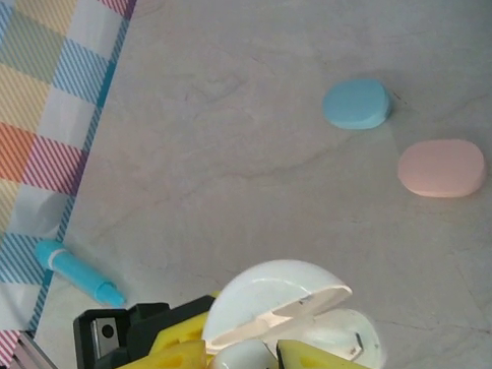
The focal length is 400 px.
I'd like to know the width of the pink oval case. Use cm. 4.1 cm
